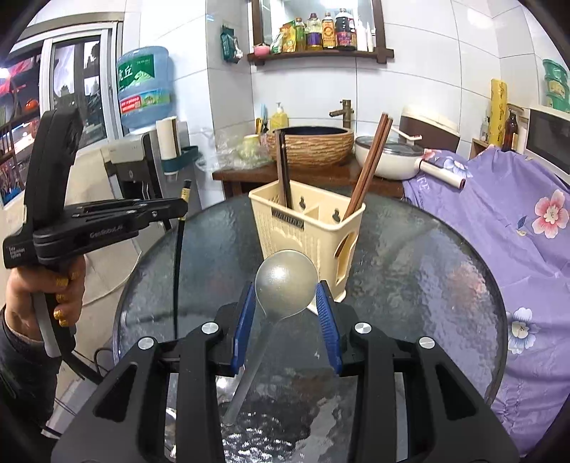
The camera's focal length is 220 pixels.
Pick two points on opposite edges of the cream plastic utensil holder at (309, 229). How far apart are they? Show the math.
Physical span ≈ 13.8 cm
Edges: (256, 224), (353, 252)
Span in the image = √((353 − 256)² + (252 − 224)²) = 101 px
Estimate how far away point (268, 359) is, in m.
0.25
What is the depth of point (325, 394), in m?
0.20
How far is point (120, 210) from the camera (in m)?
0.13
